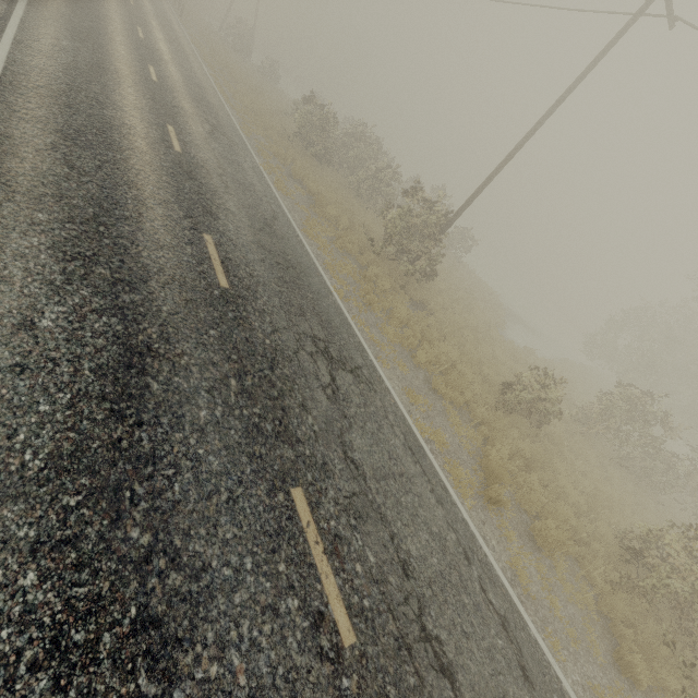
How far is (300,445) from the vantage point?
205 inches

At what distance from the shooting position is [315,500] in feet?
15.5

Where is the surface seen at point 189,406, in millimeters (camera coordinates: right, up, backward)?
(-2080, -745, -4543)

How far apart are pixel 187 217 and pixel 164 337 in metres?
3.88

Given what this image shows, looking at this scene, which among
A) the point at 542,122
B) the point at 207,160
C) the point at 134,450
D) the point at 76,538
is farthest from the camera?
the point at 542,122

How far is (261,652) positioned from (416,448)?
4539mm

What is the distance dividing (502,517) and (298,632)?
18.4 feet

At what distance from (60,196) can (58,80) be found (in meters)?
5.42

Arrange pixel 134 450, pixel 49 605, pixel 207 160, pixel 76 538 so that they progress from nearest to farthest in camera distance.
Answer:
pixel 49 605 < pixel 76 538 < pixel 134 450 < pixel 207 160

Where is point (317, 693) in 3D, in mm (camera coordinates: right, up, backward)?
(-293, -3241, -3287)

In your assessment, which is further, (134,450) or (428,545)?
(428,545)

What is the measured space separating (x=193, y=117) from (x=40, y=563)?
14588 mm

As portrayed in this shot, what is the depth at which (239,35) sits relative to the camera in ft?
108

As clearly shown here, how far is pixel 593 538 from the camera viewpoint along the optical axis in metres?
9.41

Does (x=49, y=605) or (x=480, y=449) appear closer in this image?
(x=49, y=605)

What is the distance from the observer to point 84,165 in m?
6.80

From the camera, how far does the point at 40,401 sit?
11.8 ft

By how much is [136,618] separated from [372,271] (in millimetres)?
11986

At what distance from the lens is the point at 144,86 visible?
11.8 meters

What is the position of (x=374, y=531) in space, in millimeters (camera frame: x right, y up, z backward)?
(365, -2601, -4969)

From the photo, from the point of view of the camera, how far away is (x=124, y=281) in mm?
5355

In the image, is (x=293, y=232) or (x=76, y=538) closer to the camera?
(x=76, y=538)
